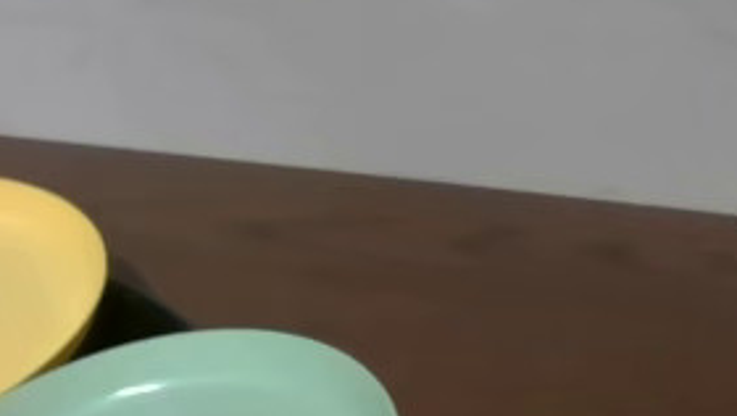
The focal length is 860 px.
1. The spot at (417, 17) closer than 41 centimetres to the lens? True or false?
false
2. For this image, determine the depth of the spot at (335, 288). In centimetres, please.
That's 46.2 centimetres.
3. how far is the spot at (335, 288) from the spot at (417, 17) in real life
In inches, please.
8.1 inches or so.
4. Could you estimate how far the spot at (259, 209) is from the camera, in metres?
Around 0.549 metres.
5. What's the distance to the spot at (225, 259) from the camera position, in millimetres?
Close to 489 millimetres.
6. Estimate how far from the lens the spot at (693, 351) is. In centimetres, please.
The spot at (693, 351) sits about 40.7 centimetres away.
